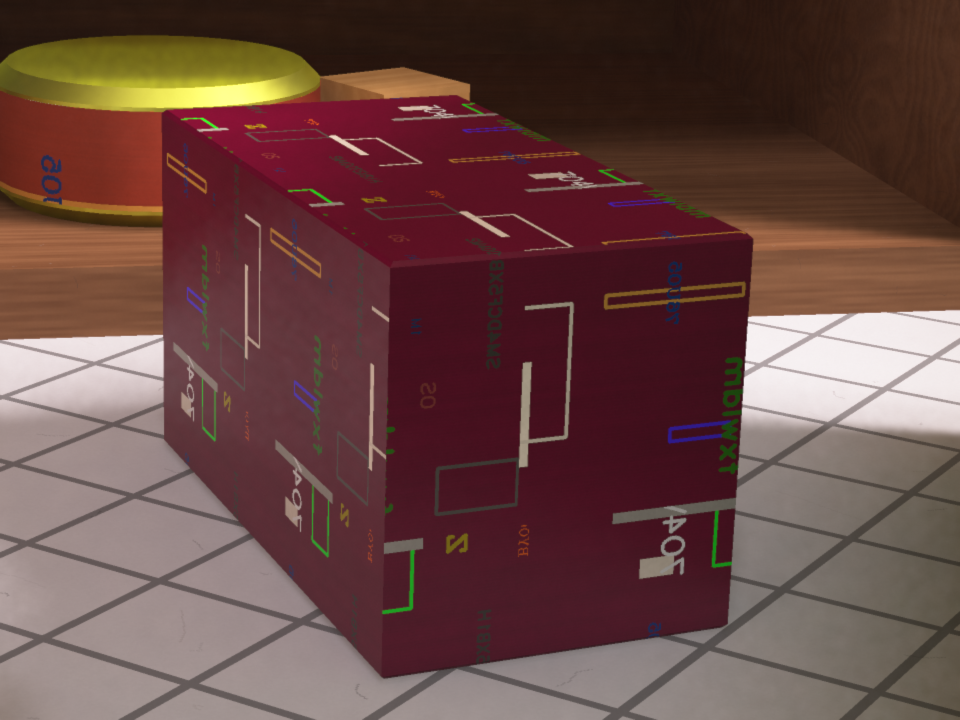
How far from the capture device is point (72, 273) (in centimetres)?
56.0

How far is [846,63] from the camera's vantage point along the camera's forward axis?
0.70 m

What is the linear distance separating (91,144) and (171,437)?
0.411ft

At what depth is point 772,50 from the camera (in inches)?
29.98

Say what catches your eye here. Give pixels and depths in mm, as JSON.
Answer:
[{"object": "box", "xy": [454, 375], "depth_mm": 377}]

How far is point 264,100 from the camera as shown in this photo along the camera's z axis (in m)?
0.60

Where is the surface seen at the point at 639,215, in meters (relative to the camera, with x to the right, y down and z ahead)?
(0.027, -0.024, 0.402)

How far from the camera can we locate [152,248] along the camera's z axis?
1.899 feet

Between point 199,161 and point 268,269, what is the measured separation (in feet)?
0.14

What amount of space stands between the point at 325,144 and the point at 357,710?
119 mm

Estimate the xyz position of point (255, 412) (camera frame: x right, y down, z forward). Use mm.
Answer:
(-41, 10, 436)

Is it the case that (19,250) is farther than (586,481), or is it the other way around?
(19,250)

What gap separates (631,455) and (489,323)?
0.04 meters

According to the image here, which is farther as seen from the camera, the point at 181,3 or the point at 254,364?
the point at 181,3

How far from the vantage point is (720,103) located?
77.8 cm

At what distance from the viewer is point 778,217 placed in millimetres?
630

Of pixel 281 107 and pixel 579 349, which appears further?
pixel 281 107

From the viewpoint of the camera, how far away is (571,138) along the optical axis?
0.72 m
